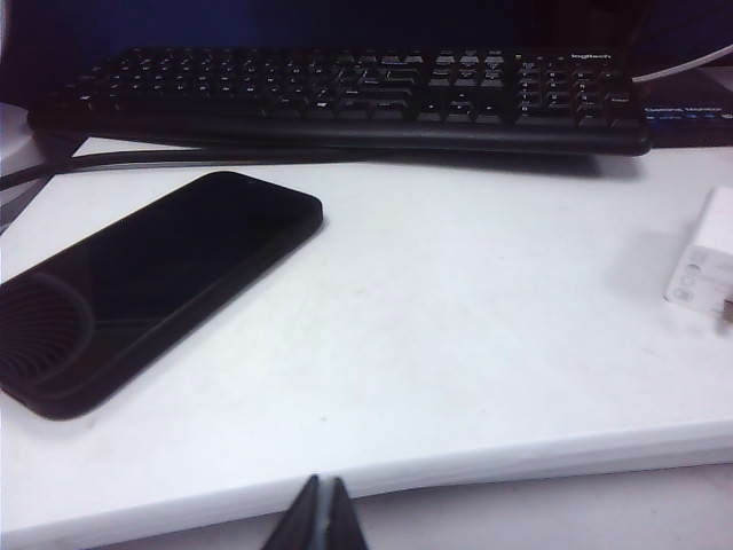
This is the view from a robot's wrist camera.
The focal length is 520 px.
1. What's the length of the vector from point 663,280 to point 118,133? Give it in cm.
Approximately 36.7 cm.
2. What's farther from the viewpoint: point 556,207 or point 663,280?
Point 556,207.
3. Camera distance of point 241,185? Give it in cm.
Approximately 30.3 cm.
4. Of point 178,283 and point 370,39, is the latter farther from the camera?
Yes.
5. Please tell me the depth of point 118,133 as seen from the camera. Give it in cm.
Approximately 38.2 cm.
